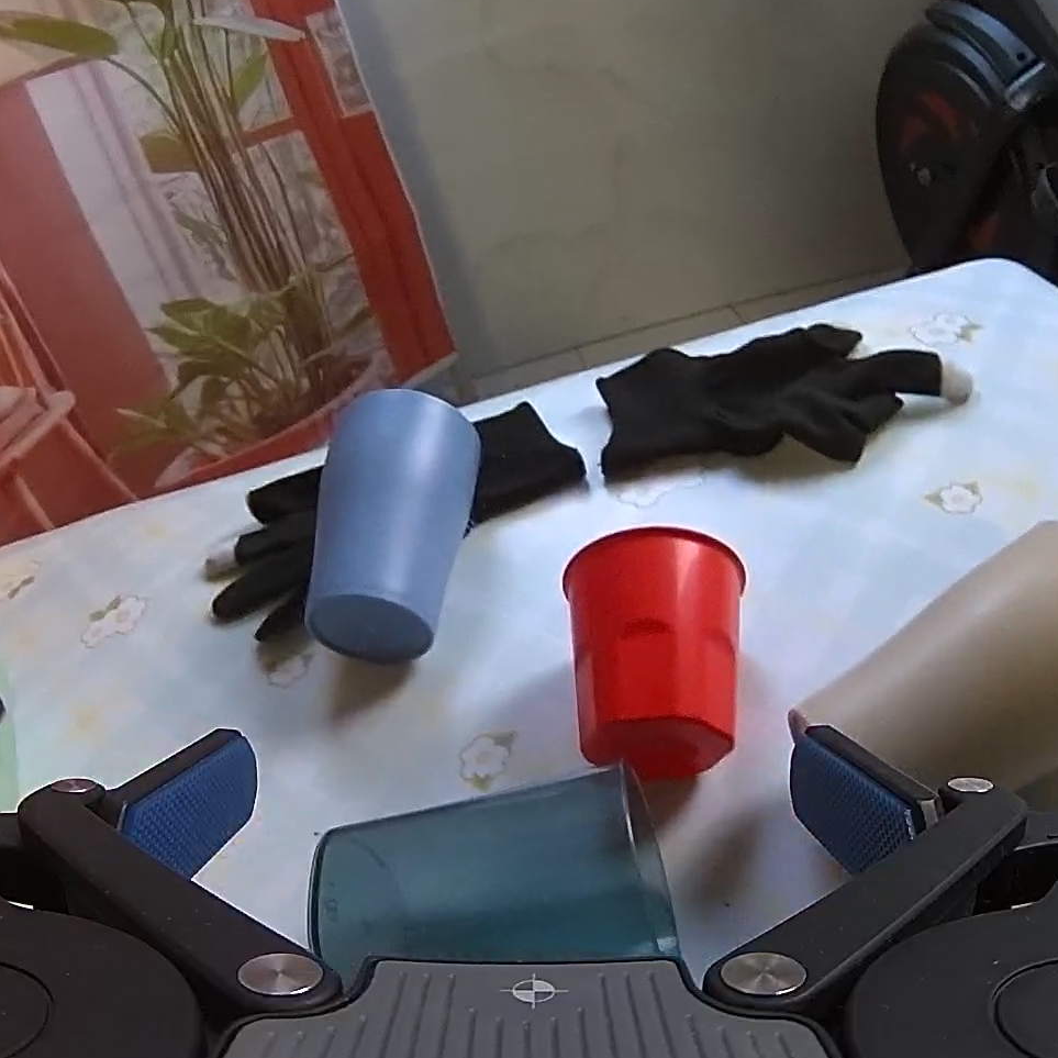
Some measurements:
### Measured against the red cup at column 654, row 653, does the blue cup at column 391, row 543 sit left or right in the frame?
left

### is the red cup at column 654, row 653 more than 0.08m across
no

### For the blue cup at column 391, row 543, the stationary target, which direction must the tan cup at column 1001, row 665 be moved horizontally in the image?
left

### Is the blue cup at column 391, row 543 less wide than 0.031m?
no

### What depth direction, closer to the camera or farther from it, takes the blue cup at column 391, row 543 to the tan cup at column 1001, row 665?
closer

